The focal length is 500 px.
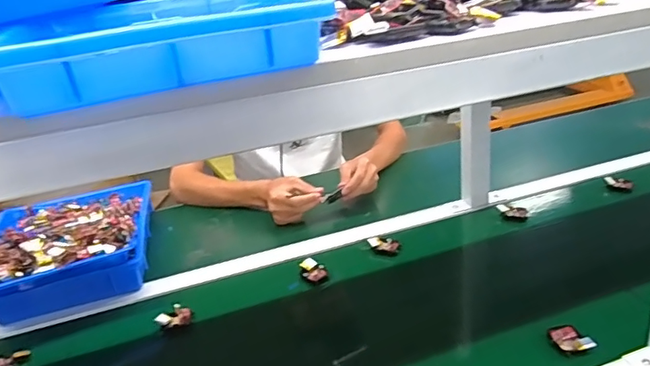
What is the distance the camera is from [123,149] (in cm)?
33.9

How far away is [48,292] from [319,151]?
0.654 metres

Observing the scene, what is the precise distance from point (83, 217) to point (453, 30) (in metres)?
0.820

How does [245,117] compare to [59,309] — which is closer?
[245,117]

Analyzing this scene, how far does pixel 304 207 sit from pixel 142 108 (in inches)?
24.28

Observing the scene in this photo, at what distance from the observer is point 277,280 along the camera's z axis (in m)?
0.825

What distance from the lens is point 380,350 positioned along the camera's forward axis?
1198mm

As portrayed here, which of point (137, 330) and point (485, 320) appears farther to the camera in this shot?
point (485, 320)

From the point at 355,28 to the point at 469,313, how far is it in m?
0.809

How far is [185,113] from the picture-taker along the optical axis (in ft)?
1.121

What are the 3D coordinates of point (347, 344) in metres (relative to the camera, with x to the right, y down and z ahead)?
(0.055, 0.387, 1.211)

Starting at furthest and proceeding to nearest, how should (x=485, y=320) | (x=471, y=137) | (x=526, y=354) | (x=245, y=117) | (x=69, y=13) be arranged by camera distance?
1. (x=485, y=320)
2. (x=471, y=137)
3. (x=526, y=354)
4. (x=69, y=13)
5. (x=245, y=117)

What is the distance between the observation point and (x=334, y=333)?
1.215 meters

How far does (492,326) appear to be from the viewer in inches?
40.66

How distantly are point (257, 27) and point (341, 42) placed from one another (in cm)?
9.8

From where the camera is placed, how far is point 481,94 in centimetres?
43.3

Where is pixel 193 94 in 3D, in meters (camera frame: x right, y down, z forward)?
(-0.089, -0.061, 0.341)

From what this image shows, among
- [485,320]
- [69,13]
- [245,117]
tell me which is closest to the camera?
[245,117]

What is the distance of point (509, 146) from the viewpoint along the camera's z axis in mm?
2261

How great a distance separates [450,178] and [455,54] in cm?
75.4

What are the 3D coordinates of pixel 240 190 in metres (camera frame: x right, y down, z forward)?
(-0.169, 0.014, 1.016)

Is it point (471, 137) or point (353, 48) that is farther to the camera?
point (471, 137)

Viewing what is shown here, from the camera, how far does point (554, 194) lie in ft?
3.086
